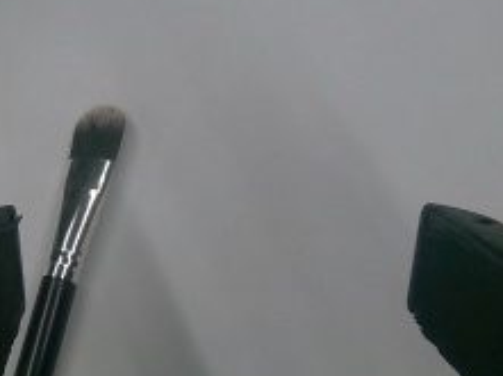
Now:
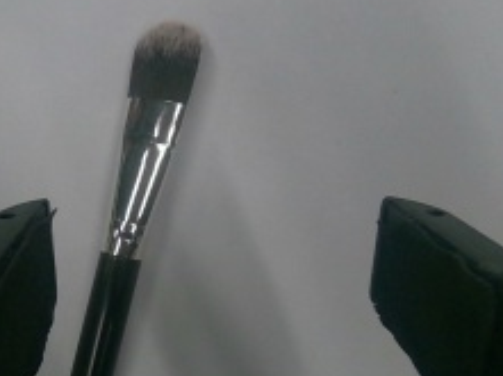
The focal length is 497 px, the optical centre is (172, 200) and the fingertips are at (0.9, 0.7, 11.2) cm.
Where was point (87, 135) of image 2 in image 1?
[34, 188]
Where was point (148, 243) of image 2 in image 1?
[83, 270]
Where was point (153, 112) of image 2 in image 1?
[88, 167]
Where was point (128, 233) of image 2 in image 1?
[66, 259]
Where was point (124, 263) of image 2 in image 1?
[62, 285]
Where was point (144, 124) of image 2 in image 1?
[80, 176]
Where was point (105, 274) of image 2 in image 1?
[45, 296]
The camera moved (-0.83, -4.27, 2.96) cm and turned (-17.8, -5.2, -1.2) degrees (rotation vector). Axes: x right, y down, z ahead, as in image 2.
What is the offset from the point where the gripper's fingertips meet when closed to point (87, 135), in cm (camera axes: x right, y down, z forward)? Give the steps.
Match in image 1: (34, 188)
Lens distortion: small
Corrected for the turn = (34, 188) rotated by (17.8, 5.2, 1.2) degrees = (77, 26)
Parallax in y = 26 − 135 = -109 px
Pixels from centre = 26 − 200 = -174 px
Depth = (focal length × move down − pixels from centre × move ahead) / parallax = (497 × (-4.27) − (-174) × 2.96) / (-109) = (-2122.19 − (-515.04)) / (-109) = -1607.15 / (-109) = 14.7 cm
Right of the camera = (x − centre x) × depth / focal length = (87 − 172) × 14.7 / 497 = -2.5 cm
Down from the camera = (y − centre y) × depth / focal length = (135 − 200) × 14.7 / 497 = -1.9 cm
From the fingertips = (right, down, depth) − fingertips = (-2.5, -1.9, 14.7) − (0.9, 0.7, 11.2) = (-3.4, -2.6, 3.5) cm
Is that point where the fingertips would close? no
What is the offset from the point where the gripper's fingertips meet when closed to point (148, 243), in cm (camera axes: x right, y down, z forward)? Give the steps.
Match in image 1: (83, 270)
Lens distortion: small
Corrected for the turn = (83, 270) rotated by (17.8, 5.2, 1.2) degrees = (129, 113)
Parallax in y = 113 − 243 = -130 px
Pixels from centre = 113 − 200 = -87 px
Depth = (focal length × move down − pixels from centre × move ahead) / parallax = (497 × (-4.27) − (-87) × 2.96) / (-130) = (-2122.19 − (-257.52)) / (-130) = -1864.67 / (-130) = 14.3 cm
Right of the camera = (x − centre x) × depth / focal length = (148 − 172) × 14.3 / 497 = -0.7 cm
Down from the camera = (y − centre y) × depth / focal length = (243 − 200) × 14.3 / 497 = 1.2 cm
From the fingertips = (right, down, depth) − fingertips = (-0.7, 1.2, 14.3) − (0.9, 0.7, 11.2) = (-1.6, 0.5, 3.1) cm
Is that point where the fingertips would close? no
